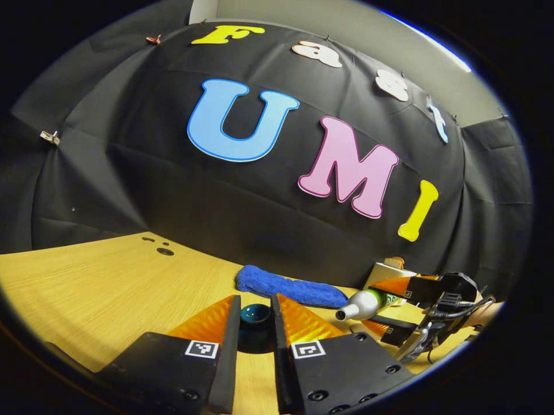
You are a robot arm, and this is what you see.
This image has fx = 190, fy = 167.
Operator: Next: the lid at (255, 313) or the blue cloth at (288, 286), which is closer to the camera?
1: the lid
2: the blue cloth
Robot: 1
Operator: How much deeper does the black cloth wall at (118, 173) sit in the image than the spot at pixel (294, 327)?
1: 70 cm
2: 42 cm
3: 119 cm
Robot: 2
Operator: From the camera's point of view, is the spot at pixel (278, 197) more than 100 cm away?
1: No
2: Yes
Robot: 1
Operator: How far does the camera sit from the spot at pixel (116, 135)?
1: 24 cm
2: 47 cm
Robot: 2
